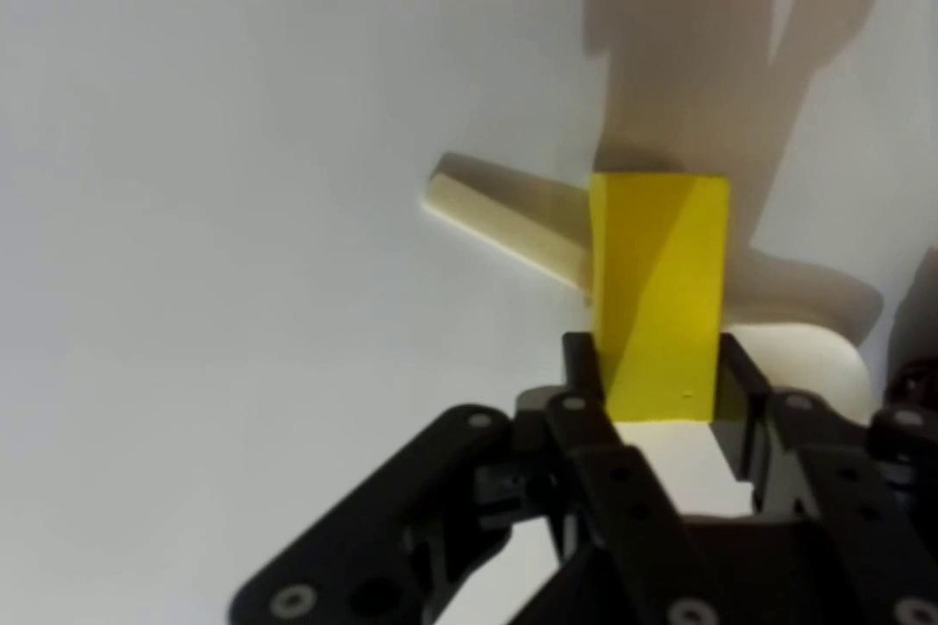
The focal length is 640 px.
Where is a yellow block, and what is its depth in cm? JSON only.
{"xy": [658, 211], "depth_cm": 15.6}
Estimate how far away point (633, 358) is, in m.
0.160
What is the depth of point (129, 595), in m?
0.174
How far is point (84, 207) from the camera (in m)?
0.153
